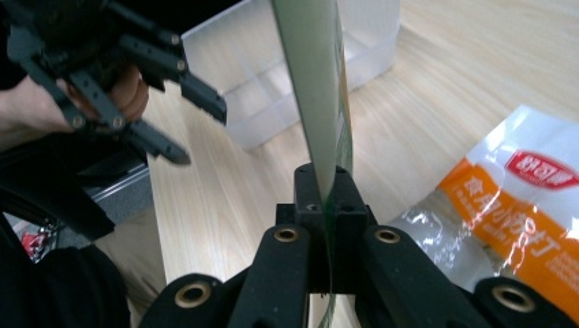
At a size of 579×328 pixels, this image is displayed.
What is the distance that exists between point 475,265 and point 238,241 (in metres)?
0.195

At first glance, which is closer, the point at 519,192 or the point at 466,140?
the point at 519,192

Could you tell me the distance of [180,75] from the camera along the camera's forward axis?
21.1 centimetres

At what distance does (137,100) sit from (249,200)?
0.460 feet

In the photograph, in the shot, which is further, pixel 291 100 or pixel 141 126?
pixel 291 100

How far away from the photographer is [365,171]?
0.950 feet

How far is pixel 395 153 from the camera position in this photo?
0.291 metres

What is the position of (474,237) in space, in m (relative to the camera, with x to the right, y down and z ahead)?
(0.122, 0.048, 0.195)

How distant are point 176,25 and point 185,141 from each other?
69.2cm

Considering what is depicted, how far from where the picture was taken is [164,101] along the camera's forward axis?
454 millimetres

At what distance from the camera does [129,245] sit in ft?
1.370

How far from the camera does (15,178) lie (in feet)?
1.428

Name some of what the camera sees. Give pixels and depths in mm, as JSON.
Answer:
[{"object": "orange-and-white snack bag", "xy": [540, 205], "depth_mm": 183}]

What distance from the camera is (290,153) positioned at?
0.329 meters

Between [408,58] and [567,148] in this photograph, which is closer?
[567,148]

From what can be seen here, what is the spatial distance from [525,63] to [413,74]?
0.356 ft

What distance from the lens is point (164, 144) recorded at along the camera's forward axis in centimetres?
18.6

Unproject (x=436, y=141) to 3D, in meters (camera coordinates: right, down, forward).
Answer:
(0.142, -0.022, 0.286)
